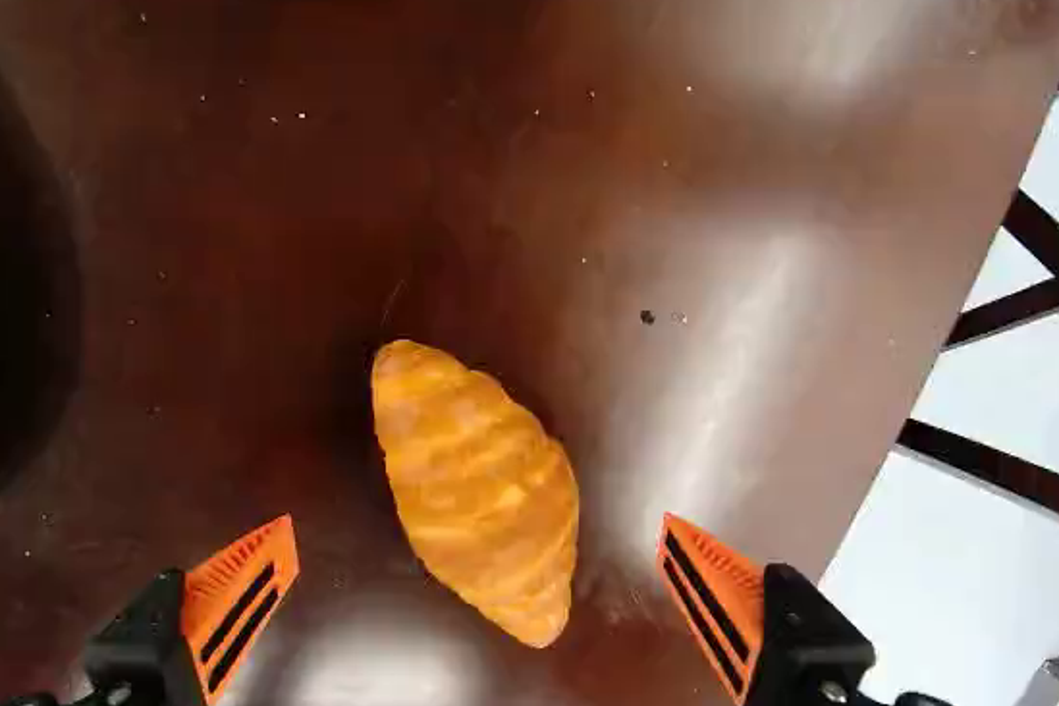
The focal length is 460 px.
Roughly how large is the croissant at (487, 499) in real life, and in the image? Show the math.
Real size: about 11.0 cm
Edge pixels: (370, 382), (569, 581)
Size in pixels = sqrt((569 - 370)^2 + (581 - 382)^2) = 281 px
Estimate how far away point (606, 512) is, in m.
0.22
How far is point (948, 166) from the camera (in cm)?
18.9
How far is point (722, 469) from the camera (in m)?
0.22
